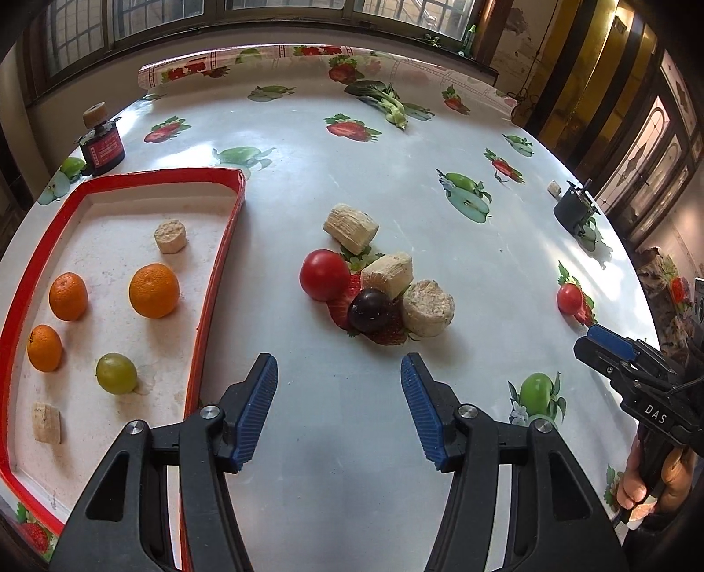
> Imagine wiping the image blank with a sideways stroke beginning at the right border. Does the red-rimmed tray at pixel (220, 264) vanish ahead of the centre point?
no
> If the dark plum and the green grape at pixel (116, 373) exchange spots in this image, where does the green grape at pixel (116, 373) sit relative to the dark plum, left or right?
right
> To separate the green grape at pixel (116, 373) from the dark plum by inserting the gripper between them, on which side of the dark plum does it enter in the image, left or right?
left
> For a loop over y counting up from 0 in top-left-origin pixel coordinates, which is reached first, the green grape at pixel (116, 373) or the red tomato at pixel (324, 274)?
the red tomato
